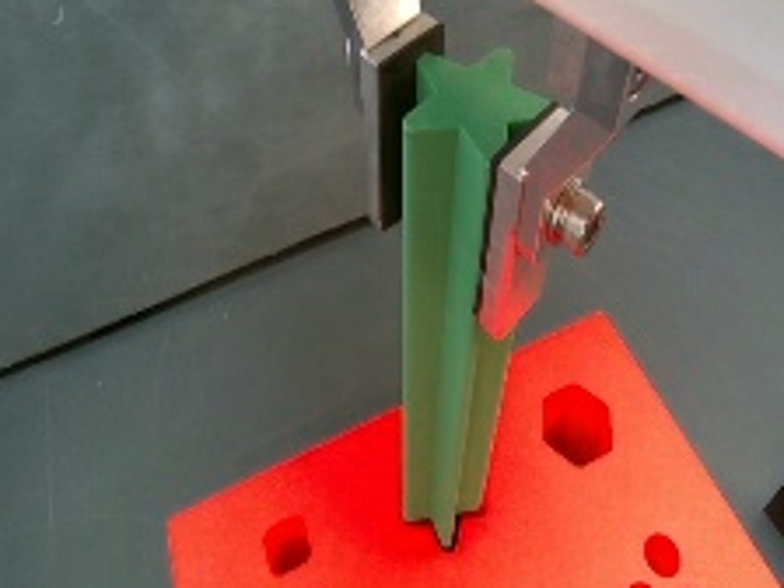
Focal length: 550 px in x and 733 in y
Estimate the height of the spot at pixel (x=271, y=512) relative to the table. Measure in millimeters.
Approx. 49 millimetres
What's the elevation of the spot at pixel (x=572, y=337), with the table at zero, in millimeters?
Approx. 50 millimetres
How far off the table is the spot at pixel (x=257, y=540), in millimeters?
Approx. 49 millimetres
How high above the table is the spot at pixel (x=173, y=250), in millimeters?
Approx. 22 millimetres
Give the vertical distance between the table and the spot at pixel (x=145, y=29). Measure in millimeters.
Approx. 100 millimetres
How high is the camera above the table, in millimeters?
Approx. 268 millimetres
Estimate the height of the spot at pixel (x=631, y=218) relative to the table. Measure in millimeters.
Approx. 0 millimetres
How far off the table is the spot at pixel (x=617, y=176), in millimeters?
Approx. 0 millimetres
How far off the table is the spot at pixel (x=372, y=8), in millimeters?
Approx. 208 millimetres
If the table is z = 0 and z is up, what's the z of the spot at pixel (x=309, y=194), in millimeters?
Approx. 23 millimetres
